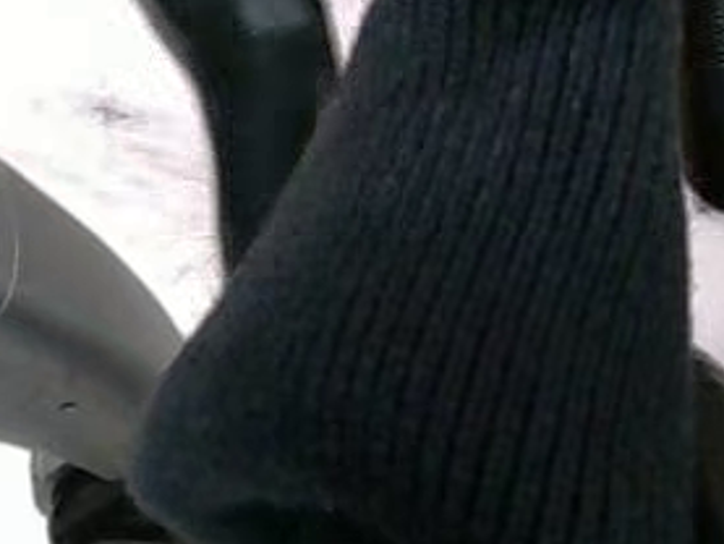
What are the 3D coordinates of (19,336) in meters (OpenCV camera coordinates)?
(-0.113, 0.022, 0.358)

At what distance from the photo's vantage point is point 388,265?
6.0 cm

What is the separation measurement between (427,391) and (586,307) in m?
0.010

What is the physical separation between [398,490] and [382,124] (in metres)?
0.022

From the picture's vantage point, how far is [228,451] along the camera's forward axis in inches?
2.49

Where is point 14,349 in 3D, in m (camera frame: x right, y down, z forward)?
(-0.116, 0.026, 0.361)

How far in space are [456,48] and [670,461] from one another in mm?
27

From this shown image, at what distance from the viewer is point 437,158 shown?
6.1cm

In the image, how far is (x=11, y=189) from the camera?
1.191 feet

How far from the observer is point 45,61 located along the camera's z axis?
3.701 ft

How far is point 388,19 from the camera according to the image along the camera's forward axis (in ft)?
0.221

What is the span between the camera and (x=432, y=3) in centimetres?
6.5

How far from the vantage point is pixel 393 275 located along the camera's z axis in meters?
0.059

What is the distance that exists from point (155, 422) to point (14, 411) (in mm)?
337

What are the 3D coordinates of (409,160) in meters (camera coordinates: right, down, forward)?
(0.003, -0.006, 0.062)

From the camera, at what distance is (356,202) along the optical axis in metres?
0.063

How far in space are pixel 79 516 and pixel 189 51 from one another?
1.319ft
